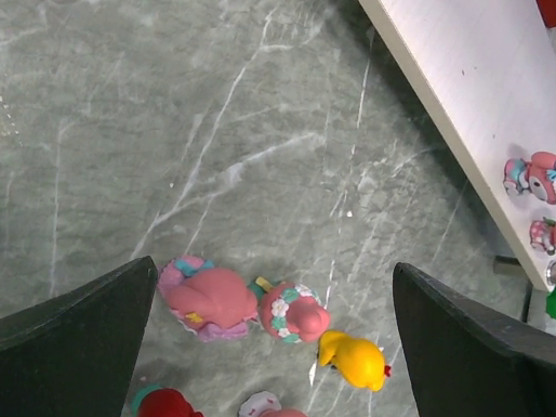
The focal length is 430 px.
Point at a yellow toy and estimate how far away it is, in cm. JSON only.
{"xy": [358, 357], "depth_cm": 33.2}
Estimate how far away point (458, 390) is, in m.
0.090
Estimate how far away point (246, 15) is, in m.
0.299
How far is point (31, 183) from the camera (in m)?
0.227
